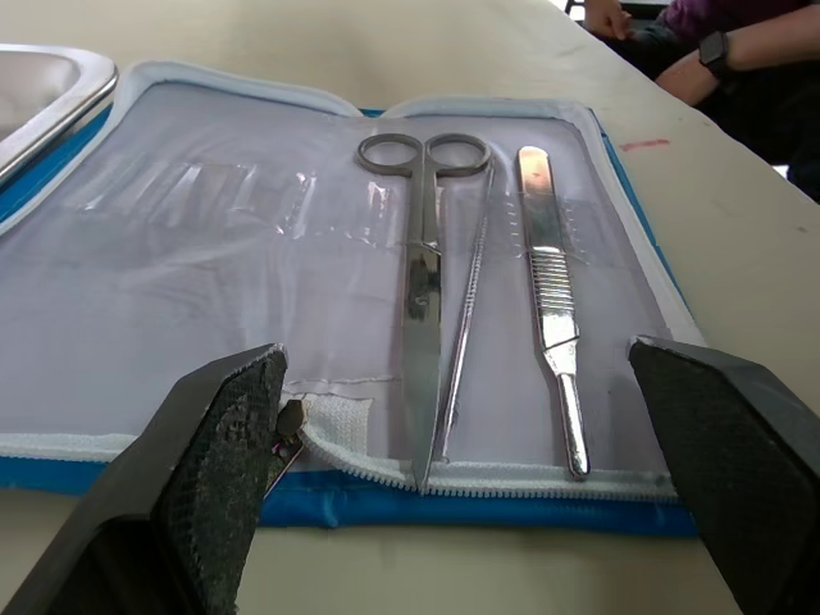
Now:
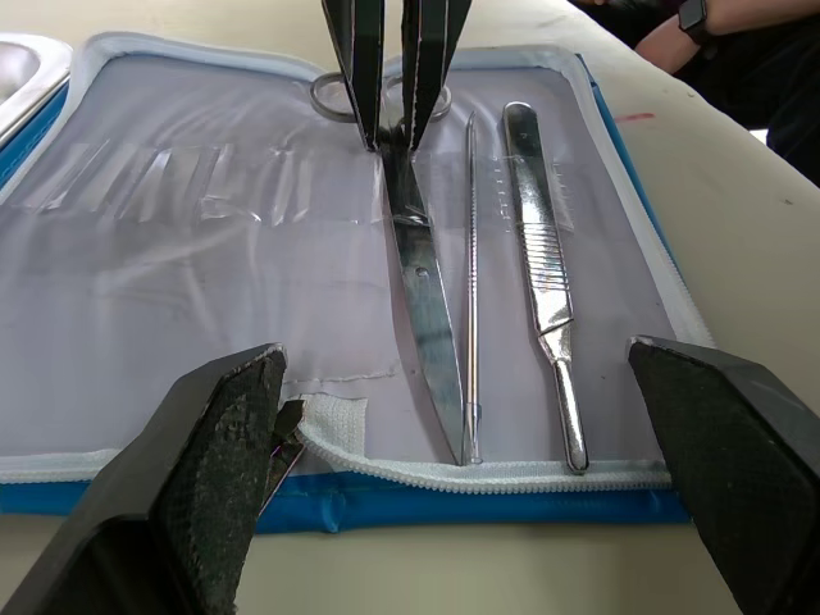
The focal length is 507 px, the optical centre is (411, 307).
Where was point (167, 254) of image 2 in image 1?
[190, 258]
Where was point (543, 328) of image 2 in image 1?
[549, 344]
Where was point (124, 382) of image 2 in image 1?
[140, 370]
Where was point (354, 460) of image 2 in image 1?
[357, 455]
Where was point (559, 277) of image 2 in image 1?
[565, 299]
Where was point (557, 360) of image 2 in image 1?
[562, 373]
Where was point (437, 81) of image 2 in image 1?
moved
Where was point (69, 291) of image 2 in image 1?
[95, 285]
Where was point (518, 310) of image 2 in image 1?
[524, 328]
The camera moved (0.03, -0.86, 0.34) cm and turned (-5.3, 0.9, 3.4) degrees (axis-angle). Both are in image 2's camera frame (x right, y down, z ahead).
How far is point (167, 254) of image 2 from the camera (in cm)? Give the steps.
Same point in image 1: (190, 258)
Lens distortion: small
Without the rotation = (190, 258) rotated by (5.3, -0.9, -3.4) degrees = (174, 223)
Parallax in y = 223 − 254 = -31 px
Pixels from centre = 223 − 307 = -84 px
Depth = (focal length × move down − pixels from centre × move ahead) / parallax = (507 × (-0.86) − (-84) × 0.34) / (-31) = (-436.02 − (-28.56)) / (-31) = -407.46 / (-31) = 13.1 cm
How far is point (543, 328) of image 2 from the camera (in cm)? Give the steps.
Same point in image 1: (549, 344)
Lens distortion: small
Without the rotation = (549, 344) rotated by (5.3, -0.9, -3.4) degrees = (541, 289)
Parallax in y = 289 − 328 = -39 px
Pixels from centre = 289 − 307 = -18 px
Depth = (focal length × move down − pixels from centre × move ahead) / parallax = (507 × (-0.86) − (-18) × 0.34) / (-39) = (-436.02 − (-6.12)) / (-39) = -429.9 / (-39) = 11.0 cm
